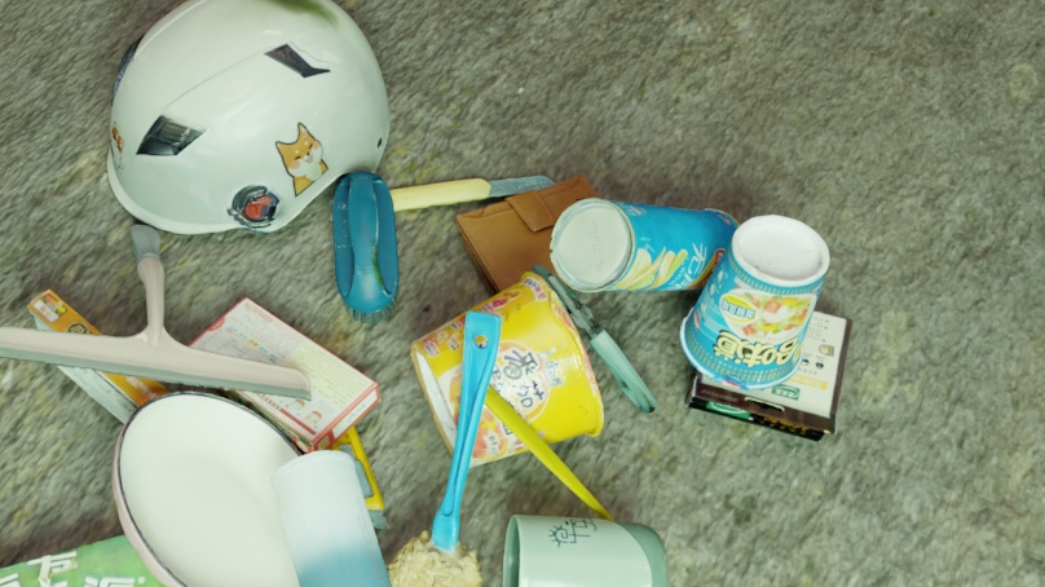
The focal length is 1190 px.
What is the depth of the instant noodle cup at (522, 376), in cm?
92.3
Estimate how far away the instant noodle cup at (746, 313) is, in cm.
90.8
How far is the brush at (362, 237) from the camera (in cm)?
102.7
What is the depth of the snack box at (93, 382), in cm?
95.9
